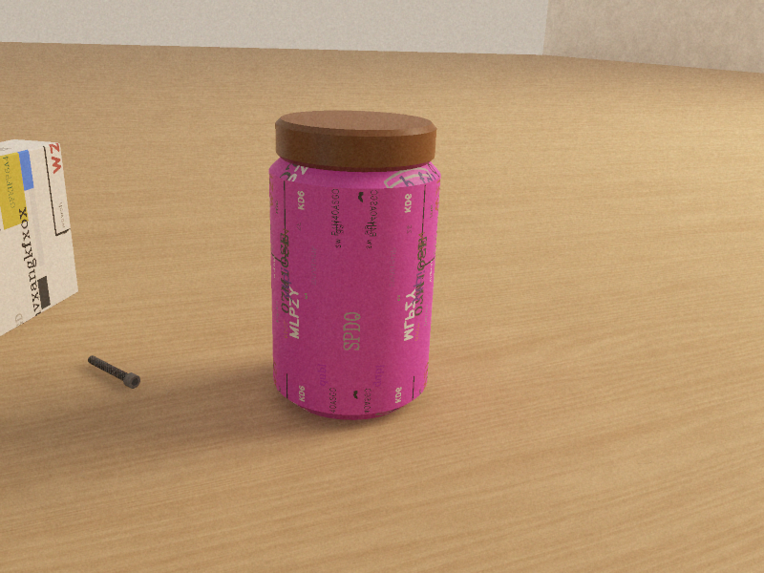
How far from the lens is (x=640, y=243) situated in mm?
551

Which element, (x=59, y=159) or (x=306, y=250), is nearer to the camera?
(x=306, y=250)

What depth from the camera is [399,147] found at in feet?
0.821

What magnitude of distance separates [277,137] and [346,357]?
0.290 feet

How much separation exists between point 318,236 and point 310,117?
0.050m

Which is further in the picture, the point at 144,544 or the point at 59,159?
the point at 59,159

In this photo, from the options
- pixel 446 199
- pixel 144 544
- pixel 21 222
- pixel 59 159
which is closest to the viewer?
pixel 144 544

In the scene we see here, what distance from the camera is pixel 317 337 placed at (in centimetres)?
27.1

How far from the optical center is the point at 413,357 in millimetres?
285

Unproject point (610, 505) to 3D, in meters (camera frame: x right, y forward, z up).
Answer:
(0.079, 0.241, -0.076)

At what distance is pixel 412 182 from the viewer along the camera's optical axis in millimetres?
256

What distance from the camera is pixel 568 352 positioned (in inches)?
14.02

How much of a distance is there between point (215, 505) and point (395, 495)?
0.202 feet

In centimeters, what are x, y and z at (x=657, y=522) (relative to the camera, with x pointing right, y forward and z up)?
(9.3, 23.4, -7.9)

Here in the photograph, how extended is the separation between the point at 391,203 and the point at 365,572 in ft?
0.408

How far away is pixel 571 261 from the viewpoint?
0.500 metres

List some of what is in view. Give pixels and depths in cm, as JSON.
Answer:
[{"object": "jar", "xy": [352, 260], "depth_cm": 25.7}]

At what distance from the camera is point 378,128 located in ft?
0.821
